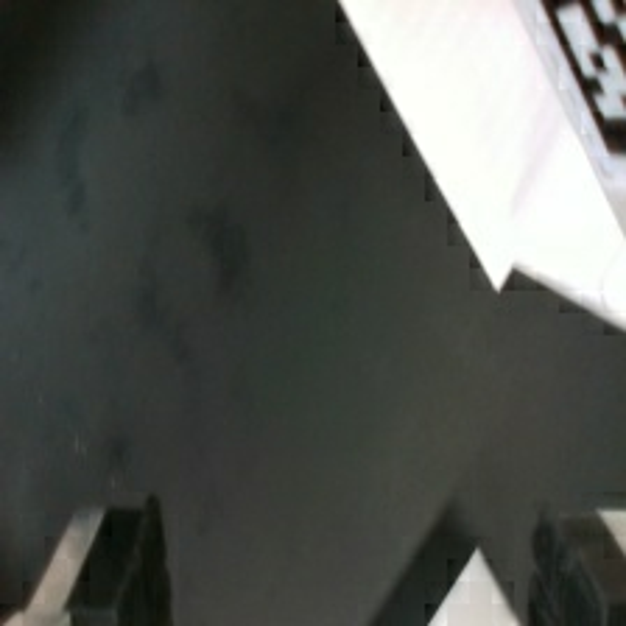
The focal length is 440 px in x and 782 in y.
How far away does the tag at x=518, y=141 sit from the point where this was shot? Estimated at 17.0 cm.
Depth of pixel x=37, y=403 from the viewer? Around 16.4 cm.
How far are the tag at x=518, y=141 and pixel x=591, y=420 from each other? The distance is about 7.7 cm.
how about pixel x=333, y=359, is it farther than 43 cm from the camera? nope
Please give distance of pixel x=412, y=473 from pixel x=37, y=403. Close to 14.5 cm.
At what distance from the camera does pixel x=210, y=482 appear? I'd say 17.4 cm.
